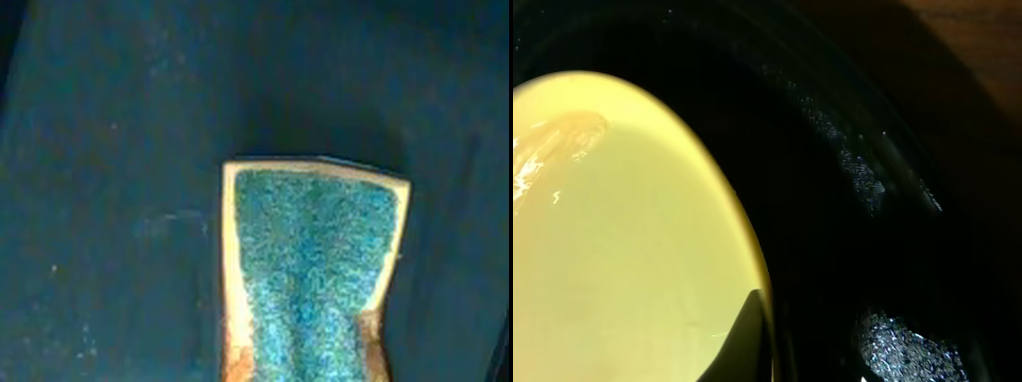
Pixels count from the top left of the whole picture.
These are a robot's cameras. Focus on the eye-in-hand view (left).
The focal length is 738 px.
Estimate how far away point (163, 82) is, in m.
0.23
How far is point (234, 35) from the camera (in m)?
0.23
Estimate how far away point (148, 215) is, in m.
0.23
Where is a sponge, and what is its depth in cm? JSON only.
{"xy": [313, 317], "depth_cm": 22.0}
